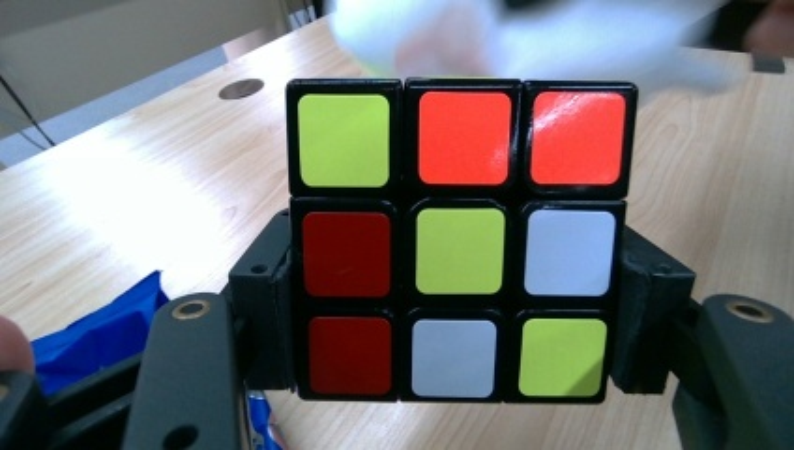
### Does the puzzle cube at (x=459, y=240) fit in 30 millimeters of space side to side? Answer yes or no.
no

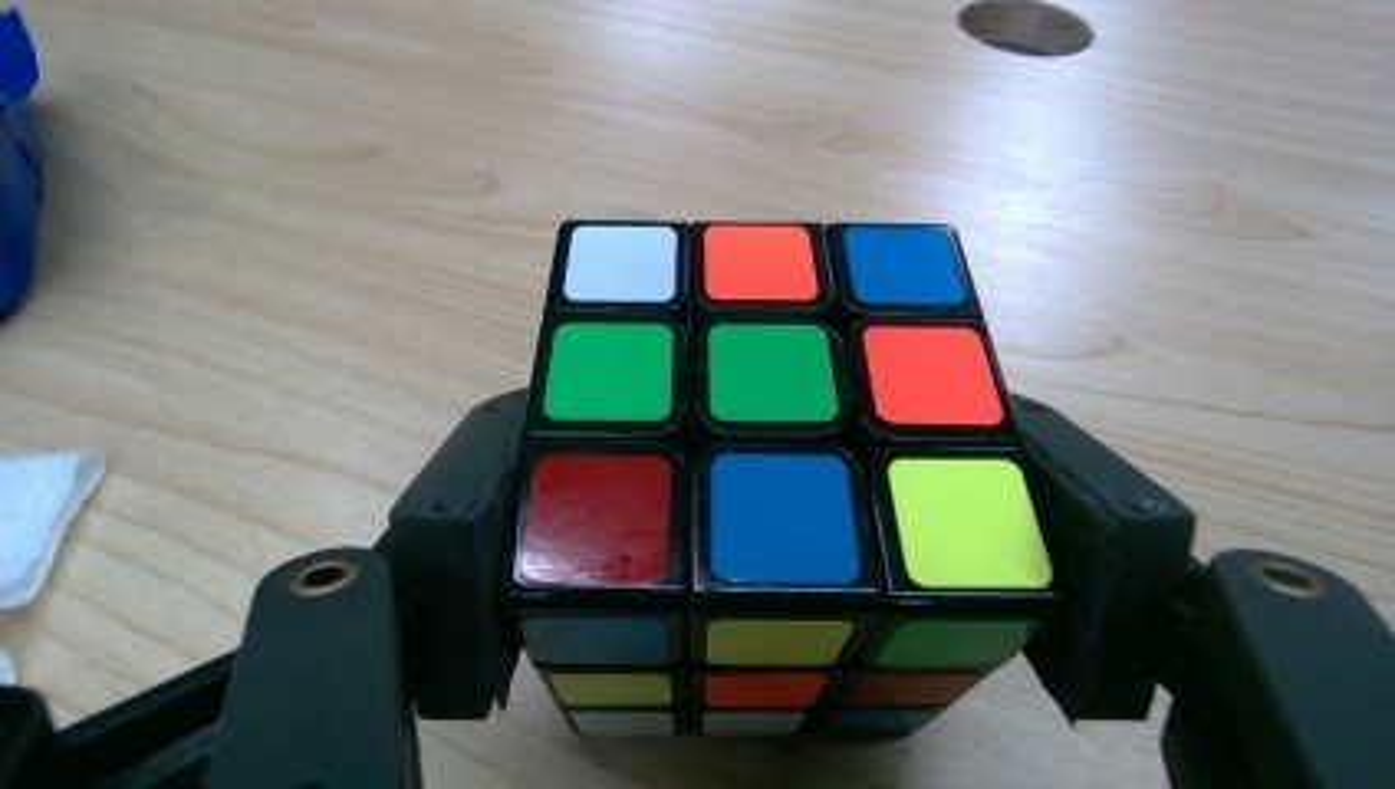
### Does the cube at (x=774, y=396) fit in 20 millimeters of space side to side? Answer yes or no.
no

